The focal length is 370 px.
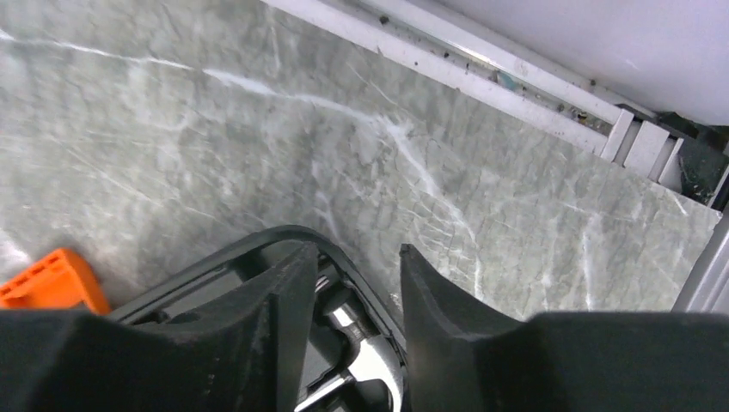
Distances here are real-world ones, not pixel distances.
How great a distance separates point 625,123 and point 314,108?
18.4cm

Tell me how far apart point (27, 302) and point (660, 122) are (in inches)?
14.05

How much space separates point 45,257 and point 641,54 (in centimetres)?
30.2

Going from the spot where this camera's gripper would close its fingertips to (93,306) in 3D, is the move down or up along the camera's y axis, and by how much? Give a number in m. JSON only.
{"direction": "down", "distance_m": 0.029}

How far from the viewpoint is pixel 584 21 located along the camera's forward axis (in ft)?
0.556

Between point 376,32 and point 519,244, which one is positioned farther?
point 519,244

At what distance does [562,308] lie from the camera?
0.225 meters

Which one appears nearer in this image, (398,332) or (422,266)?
(422,266)

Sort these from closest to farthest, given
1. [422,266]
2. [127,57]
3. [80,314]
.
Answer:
[80,314] → [422,266] → [127,57]

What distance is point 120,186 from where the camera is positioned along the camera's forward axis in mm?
175

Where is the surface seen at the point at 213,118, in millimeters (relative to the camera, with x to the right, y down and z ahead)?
(-75, -41, 176)

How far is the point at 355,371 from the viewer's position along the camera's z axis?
0.189m

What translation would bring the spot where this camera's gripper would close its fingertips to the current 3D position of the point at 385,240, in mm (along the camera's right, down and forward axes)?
(13, 1, 51)

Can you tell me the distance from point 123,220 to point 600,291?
269mm

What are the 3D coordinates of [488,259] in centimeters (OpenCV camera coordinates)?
(6.7, 3.1, 21.2)

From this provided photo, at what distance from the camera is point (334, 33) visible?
0.580 feet

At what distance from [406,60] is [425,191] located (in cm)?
6.8

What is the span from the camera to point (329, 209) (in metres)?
0.193

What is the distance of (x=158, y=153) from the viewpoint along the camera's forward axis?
17.5 cm

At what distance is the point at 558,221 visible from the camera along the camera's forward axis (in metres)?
0.214

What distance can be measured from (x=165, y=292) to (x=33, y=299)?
6.6 centimetres

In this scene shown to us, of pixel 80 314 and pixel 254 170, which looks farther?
pixel 254 170

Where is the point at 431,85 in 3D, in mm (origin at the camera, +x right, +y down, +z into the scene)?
(30, -60, 188)

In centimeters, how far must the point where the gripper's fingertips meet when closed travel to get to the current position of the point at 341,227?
4.8

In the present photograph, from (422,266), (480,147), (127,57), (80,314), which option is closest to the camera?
(80,314)

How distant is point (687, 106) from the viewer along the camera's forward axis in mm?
212

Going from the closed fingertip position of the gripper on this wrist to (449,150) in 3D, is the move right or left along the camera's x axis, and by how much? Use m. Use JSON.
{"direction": "right", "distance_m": 0.047}
